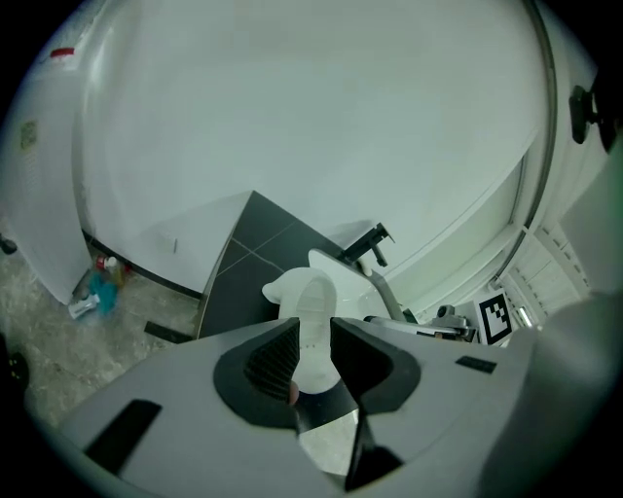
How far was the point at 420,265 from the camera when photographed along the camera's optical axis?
48.30 inches

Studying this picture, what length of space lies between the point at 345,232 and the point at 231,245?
40.4 centimetres

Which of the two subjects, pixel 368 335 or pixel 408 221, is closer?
pixel 368 335

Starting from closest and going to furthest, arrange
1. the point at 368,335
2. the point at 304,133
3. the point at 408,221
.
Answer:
1. the point at 368,335
2. the point at 304,133
3. the point at 408,221

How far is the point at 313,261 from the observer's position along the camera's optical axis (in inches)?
17.51

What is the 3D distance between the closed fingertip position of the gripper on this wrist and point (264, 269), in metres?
0.155

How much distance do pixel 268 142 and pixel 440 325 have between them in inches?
18.89

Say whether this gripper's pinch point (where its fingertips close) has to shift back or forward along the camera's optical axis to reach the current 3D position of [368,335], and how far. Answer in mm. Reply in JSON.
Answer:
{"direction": "back", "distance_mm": 33}

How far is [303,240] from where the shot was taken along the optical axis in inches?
15.59

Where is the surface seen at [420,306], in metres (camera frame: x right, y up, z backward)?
(1.631, -0.900, -1.852)

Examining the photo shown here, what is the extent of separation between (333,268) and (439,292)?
7.344ft

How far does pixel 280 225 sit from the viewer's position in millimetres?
363

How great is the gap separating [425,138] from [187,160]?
26.52 inches

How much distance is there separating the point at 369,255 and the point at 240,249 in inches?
21.91

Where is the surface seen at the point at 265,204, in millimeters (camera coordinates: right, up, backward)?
(-124, 114, -368)

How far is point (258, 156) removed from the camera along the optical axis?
316mm

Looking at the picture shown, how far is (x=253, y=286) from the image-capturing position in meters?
0.202

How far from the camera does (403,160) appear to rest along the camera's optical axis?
1.198 feet

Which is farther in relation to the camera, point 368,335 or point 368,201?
point 368,201

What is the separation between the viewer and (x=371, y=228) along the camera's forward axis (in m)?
0.531

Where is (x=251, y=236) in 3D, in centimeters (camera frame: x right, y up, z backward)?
(-11.4, 2.0, -26.2)

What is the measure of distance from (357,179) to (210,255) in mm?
583

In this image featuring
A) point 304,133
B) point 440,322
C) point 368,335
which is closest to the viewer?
point 368,335

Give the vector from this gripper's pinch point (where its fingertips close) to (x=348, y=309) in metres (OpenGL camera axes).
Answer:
(0.140, -0.199, -0.451)

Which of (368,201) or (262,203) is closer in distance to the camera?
(262,203)

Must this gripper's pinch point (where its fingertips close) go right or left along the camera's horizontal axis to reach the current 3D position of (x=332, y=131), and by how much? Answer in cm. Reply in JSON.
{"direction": "right", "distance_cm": 4.0}

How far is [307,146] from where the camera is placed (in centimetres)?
31.9
